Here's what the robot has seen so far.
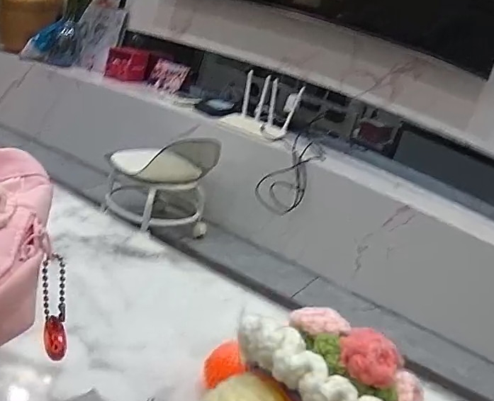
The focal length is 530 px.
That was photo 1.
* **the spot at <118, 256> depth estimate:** 1.6 ft
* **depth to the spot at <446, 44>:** 4.5 ft
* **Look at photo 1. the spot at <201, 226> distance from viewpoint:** 5.0 ft
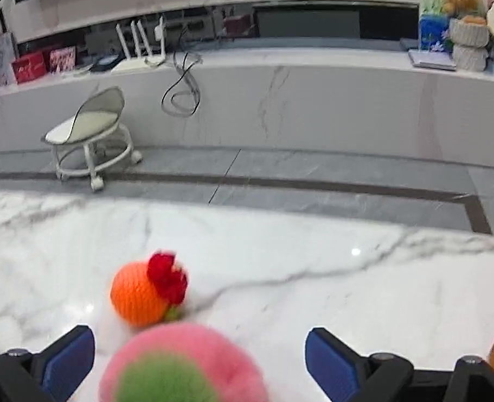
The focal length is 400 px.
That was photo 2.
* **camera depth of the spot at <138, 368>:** 0.5 ft
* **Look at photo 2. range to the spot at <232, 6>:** 4.6 ft
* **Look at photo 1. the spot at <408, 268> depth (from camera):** 4.5 ft
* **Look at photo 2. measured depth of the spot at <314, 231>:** 1.1 ft
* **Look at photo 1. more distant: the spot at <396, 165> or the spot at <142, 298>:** the spot at <396, 165>
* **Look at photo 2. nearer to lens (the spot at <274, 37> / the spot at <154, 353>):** the spot at <154, 353>
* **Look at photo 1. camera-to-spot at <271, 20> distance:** 5.6 ft
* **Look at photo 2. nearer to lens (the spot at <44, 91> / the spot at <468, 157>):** the spot at <468, 157>
